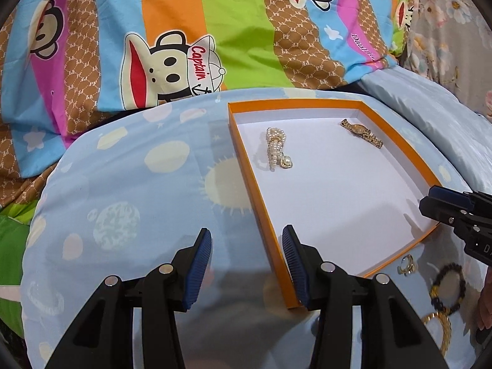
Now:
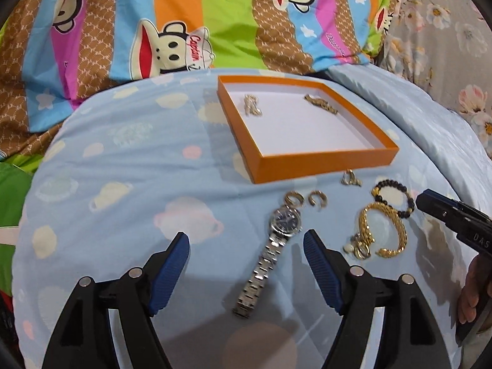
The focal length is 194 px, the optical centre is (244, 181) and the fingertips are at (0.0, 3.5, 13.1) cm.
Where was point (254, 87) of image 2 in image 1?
[278, 115]
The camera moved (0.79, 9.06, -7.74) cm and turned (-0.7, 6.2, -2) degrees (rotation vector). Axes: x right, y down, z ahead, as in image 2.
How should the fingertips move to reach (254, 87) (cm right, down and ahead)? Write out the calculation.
In image 1: (278, 115)
Lens distortion: too large to triangulate
Depth ≈ 30.2 cm
Right of the camera ≈ 1.6 cm
Down from the camera ≈ -16.0 cm
From the fingertips = (right, down, depth) - fingertips = (1.6, -16.0, 30.2) - (0.0, 3.5, 13.1) = (1.6, -19.5, 17.1) cm
Between the fingers? no
